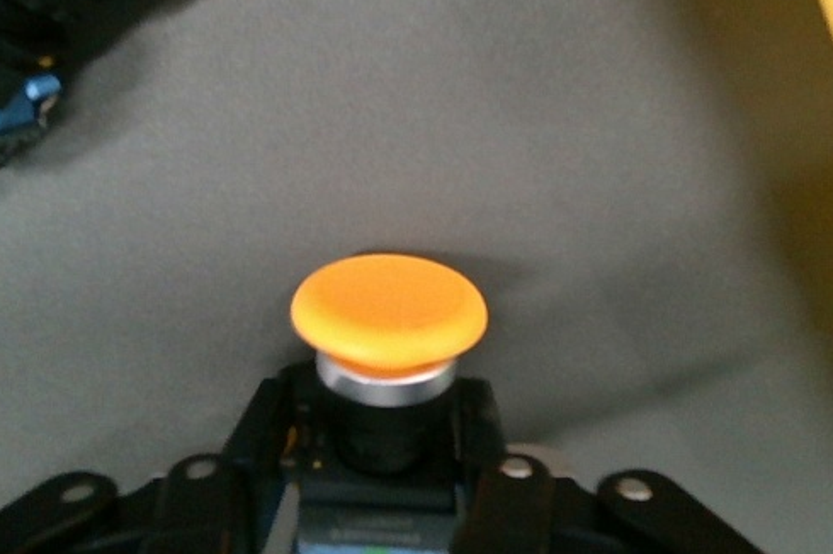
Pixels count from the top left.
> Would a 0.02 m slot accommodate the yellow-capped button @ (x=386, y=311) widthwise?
No
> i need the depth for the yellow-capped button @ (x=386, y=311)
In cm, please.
13.0 cm.
